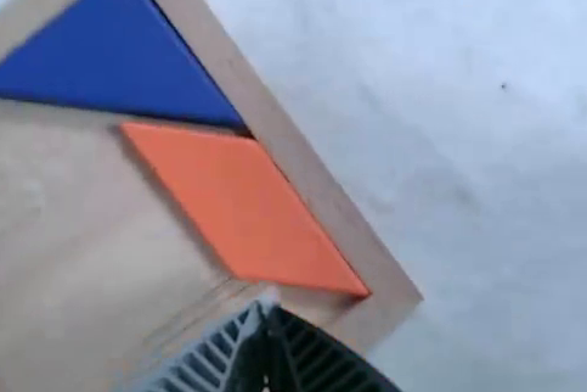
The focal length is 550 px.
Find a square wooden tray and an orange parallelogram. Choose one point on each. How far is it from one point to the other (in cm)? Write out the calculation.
Square wooden tray: at (23, 247), depth ≈ 14.5 cm
Orange parallelogram: at (244, 208), depth ≈ 14.3 cm
Difference in the image plane ≈ 5.9 cm
Depth difference = 14.5 − 14.3 = 0.2 cm
Distance = √(difference in the image plane² + depth difference²) = √(5.9² + 0.2²) = 5.9 cm
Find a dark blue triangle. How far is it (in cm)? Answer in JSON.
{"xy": [109, 52], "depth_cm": 13.9}
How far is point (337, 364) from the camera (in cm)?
10.3
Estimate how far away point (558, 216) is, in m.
0.15
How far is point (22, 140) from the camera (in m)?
0.14
